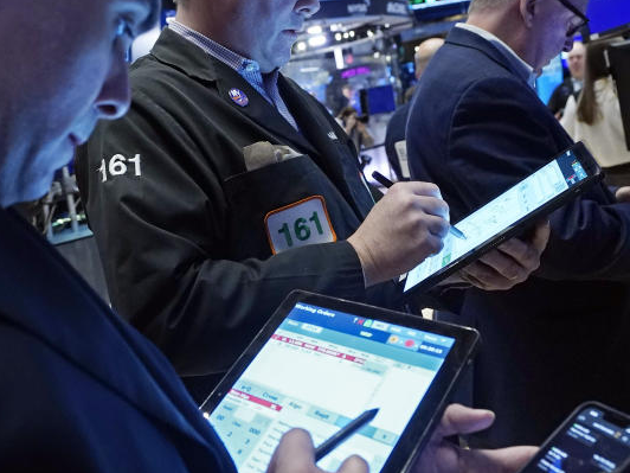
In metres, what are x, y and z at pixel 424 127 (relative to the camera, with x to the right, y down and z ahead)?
(0.28, -0.28, 1.91)

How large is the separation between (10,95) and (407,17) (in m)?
12.8

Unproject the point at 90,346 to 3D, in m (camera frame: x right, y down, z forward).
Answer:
(-0.17, 0.08, 0.55)

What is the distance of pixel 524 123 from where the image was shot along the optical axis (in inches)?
70.4

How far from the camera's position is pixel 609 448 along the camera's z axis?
31.8 inches

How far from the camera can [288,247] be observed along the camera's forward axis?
130 cm

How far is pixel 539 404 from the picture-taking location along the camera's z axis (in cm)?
190

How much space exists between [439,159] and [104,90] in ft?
4.17

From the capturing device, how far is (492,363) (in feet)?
6.49

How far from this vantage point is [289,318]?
106cm

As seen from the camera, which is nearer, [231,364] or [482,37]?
[231,364]

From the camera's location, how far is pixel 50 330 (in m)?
0.52

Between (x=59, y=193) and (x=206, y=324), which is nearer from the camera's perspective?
(x=206, y=324)

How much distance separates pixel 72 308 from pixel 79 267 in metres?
3.36

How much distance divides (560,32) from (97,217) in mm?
1428

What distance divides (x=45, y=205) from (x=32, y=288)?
343 cm

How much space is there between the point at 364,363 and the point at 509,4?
4.49 feet

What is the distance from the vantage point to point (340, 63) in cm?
1334

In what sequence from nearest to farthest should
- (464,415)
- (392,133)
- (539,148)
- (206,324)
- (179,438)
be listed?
1. (179,438)
2. (464,415)
3. (206,324)
4. (539,148)
5. (392,133)

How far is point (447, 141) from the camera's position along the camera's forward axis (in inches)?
71.8

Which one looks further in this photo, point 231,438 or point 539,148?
point 539,148

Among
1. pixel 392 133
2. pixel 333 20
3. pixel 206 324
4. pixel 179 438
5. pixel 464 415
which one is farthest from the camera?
pixel 333 20

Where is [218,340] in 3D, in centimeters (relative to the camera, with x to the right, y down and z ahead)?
(-16, 17, 119)
